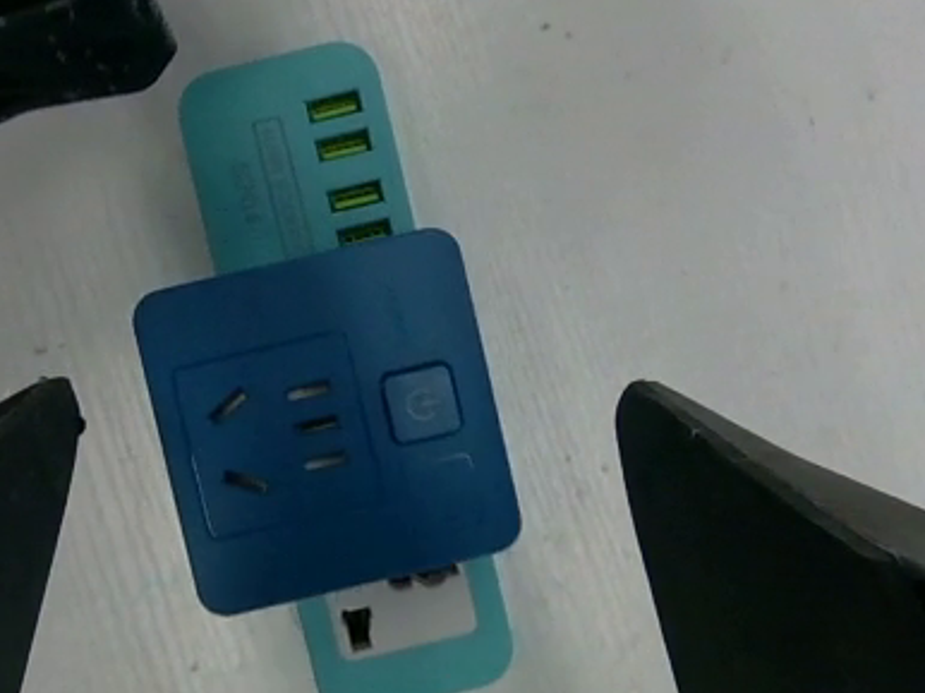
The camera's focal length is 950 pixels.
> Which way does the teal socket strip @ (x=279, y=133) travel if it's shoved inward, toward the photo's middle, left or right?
Right
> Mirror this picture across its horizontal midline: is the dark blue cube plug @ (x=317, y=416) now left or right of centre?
Left
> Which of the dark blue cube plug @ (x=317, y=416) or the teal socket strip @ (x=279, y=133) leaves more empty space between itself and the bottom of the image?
The teal socket strip
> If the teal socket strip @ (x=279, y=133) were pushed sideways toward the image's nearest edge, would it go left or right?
Left
